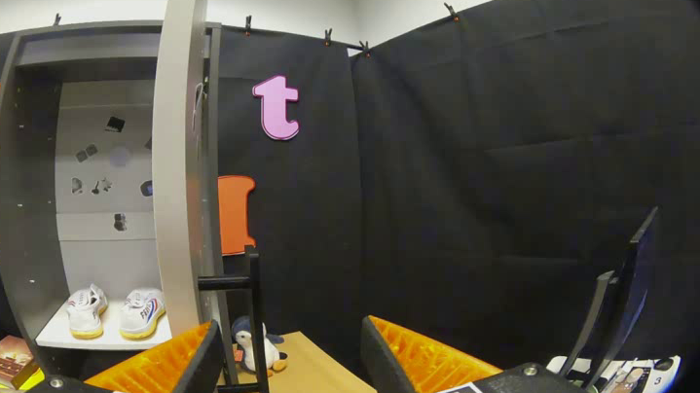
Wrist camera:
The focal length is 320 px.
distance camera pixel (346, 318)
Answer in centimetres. 121.3 cm.
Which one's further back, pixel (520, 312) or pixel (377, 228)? Pixel (377, 228).
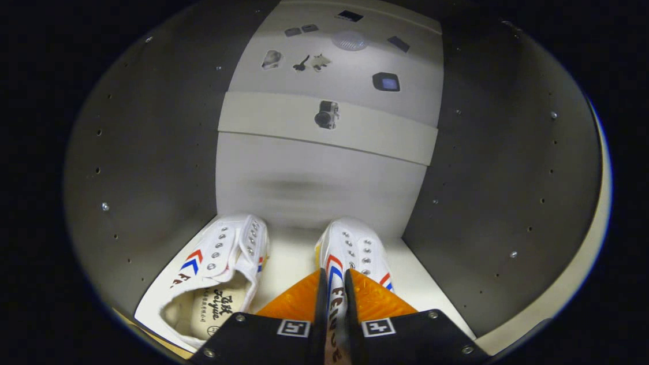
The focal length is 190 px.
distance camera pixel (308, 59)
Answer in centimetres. 23.2 cm.
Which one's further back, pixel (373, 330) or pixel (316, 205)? Pixel (316, 205).
